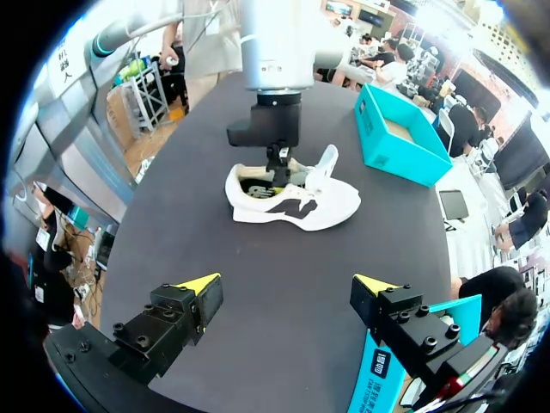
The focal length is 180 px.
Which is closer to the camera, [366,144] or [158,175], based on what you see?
[158,175]

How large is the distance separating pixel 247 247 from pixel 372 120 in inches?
20.06

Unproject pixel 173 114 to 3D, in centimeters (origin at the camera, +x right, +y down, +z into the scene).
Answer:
(-134.9, -115.2, 159.3)

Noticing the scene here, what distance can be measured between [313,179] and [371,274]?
0.252m

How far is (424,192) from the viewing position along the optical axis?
0.501 metres

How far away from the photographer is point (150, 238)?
331 millimetres

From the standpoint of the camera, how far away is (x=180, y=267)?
317mm

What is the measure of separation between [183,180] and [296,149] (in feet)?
1.062

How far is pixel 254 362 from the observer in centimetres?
25.3

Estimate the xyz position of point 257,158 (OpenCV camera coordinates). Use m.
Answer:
(-0.080, -0.141, 0.464)

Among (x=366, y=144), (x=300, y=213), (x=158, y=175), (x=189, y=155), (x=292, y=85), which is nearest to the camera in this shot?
(x=292, y=85)

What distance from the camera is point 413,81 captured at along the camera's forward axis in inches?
108.61

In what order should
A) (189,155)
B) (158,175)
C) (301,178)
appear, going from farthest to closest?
(189,155) → (158,175) → (301,178)

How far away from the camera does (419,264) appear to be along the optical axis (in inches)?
14.96

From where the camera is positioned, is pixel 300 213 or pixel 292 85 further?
pixel 300 213

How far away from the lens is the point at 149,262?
12.07 inches

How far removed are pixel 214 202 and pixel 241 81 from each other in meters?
0.672

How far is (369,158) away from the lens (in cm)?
48.2

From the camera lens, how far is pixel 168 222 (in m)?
0.355

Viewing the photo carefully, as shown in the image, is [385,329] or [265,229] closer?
[385,329]

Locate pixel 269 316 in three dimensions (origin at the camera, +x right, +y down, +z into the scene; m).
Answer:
(-0.034, 0.198, 0.302)

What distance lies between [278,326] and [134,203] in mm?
468

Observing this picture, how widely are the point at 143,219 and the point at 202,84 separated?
0.859 metres
